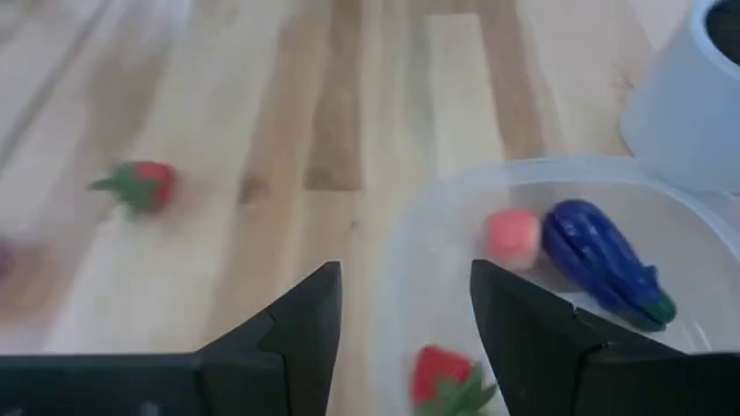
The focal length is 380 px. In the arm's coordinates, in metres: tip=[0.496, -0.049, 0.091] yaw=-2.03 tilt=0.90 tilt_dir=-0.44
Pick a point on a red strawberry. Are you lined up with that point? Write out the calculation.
Red strawberry: at (445, 376)
Where the gripper would land if lowered vertically: (397, 345)
Error right in the image ≈ 0.017 m
Error up in the image ≈ -0.019 m
Image right, in the arm's axes = (cos(yaw), sin(yaw)) = (cos(-2.03), sin(-2.03)) = (-0.443, -0.896)
Image up, in the arm's axes = (-sin(yaw), cos(yaw)) = (0.896, -0.443)
Move = error right × image right + error up × image up = 0.017 × (-0.443, -0.896) + (-0.019) × (0.896, -0.443) = (-0.025, -0.007) m
Goal = tip + move = (0.496, -0.049) + (-0.025, -0.007) = (0.471, -0.056) m
Distance to move = √((-0.025)² + (-0.007)²) = 0.026 m
Lined up (within 0.02 m)? 0.026 ≥ 0.02, so no
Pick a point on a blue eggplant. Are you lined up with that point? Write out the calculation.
Blue eggplant: at (604, 262)
Where the gripper would land if lowered vertically: (397, 345)
Error right in the image ≈ 0.095 m
Error up in the image ≈ 0.029 m
Image right, in the arm's axes = (cos(yaw), sin(yaw)) = (cos(-2.03), sin(-2.03)) = (-0.443, -0.896)
Image up, in the arm's axes = (-sin(yaw), cos(yaw)) = (0.896, -0.443)
Move = error right × image right + error up × image up = 0.095 × (-0.443, -0.896) + 0.029 × (0.896, -0.443) = (-0.016, -0.098) m
Goal = tip + move = (0.496, -0.049) + (-0.016, -0.098) = (0.480, -0.147) m
Distance to move = √((-0.016)² + (-0.098)²) = 0.099 m
Lined up (within 0.02 m)? 0.099 ≥ 0.02, so no
